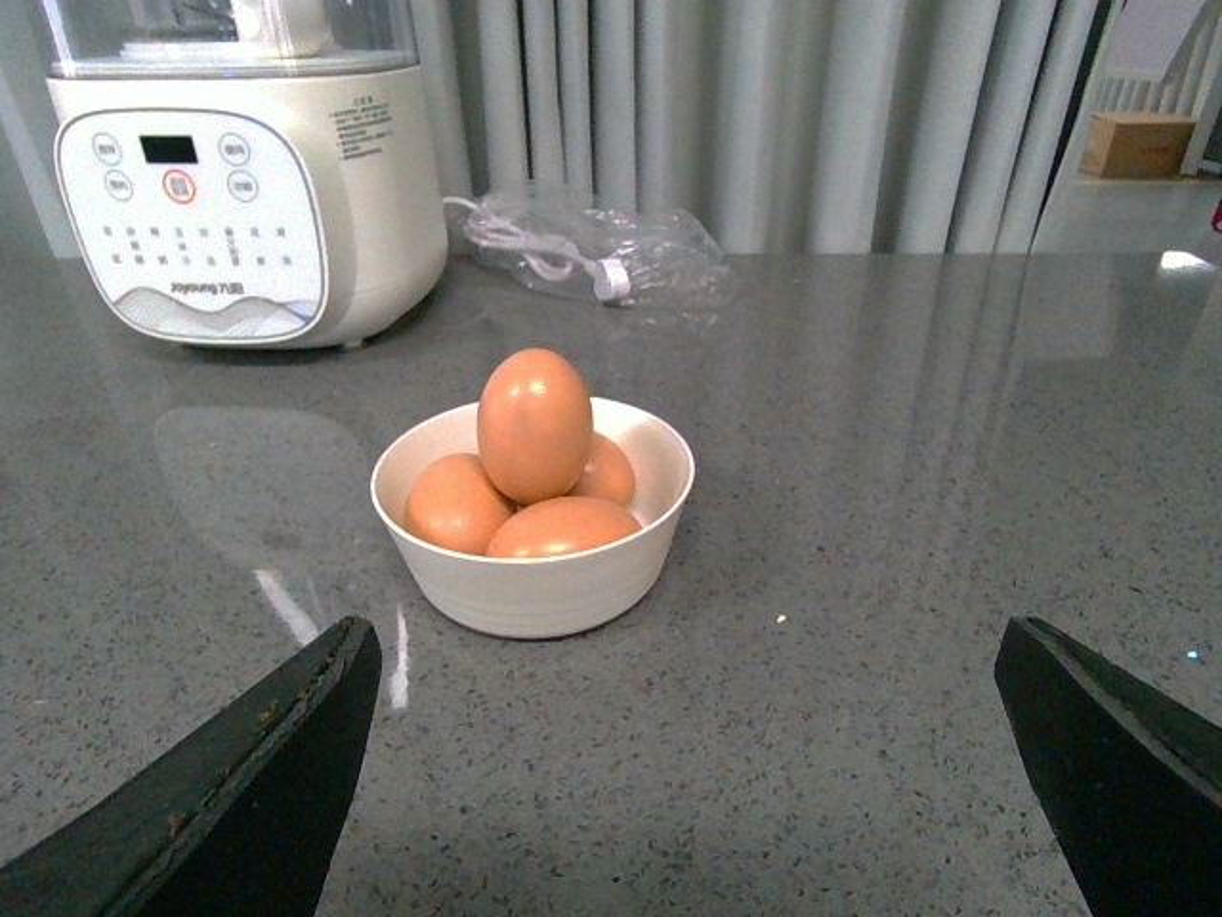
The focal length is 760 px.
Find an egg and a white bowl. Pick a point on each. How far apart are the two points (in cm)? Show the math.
Egg: pixel (537, 415), depth ≈ 26.0 cm
White bowl: pixel (545, 597), depth ≈ 24.6 cm
Offset in the image plane ≈ 6.0 cm
Depth offset = 26.0 − 24.6 = 1.4 cm
Distance = √(offset in the image plane² + depth offset²) = √(6.0² + 1.4²) = 6.2 cm
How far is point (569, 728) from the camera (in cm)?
23.7
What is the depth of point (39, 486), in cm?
36.4
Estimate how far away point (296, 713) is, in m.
0.078
